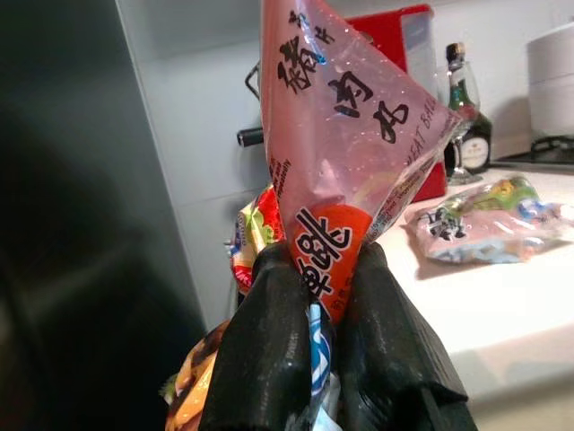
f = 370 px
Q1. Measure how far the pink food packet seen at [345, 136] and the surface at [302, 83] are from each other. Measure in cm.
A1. Looks like 1.2 centimeters.

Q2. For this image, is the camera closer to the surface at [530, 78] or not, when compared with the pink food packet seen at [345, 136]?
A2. no

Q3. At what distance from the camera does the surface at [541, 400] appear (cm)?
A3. That's 21.8 centimeters.

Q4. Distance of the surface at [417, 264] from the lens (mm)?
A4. Looks like 300 millimeters.

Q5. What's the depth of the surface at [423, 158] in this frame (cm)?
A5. 6.9 centimeters.

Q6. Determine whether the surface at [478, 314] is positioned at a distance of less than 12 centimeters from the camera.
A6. no

